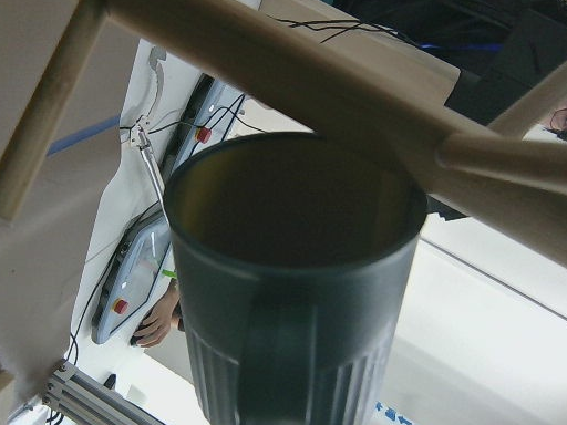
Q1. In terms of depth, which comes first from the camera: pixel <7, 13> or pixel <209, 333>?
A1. Pixel <209, 333>

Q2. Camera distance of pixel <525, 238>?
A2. 15.3 cm

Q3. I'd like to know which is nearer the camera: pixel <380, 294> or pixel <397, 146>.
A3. Pixel <380, 294>

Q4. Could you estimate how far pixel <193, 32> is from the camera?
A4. 15.7 cm

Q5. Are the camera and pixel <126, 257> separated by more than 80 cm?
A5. Yes

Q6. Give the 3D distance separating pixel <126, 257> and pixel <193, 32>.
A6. 85.8 cm

